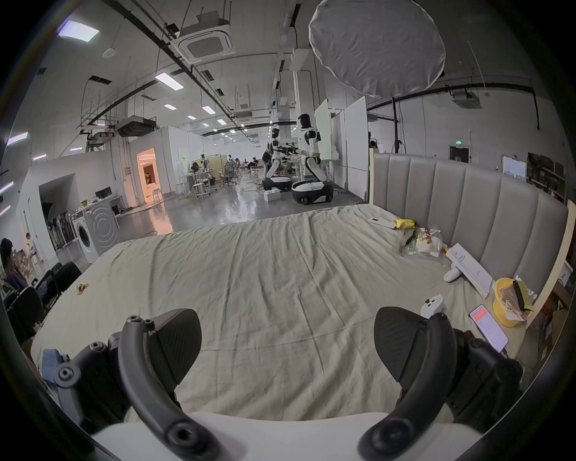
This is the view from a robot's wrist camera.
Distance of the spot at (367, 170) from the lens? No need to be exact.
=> Close to 233 centimeters.
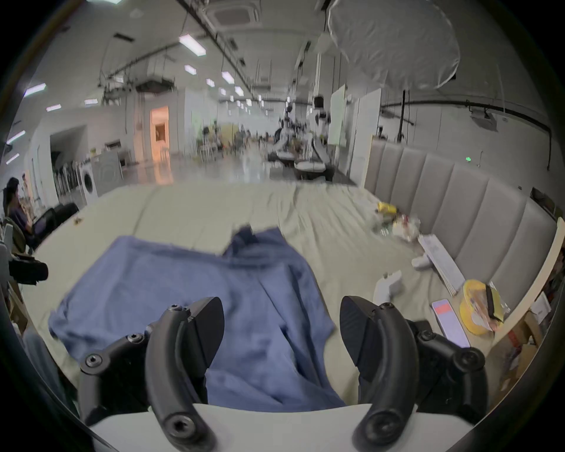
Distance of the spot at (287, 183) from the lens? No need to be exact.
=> Close to 99 centimeters.
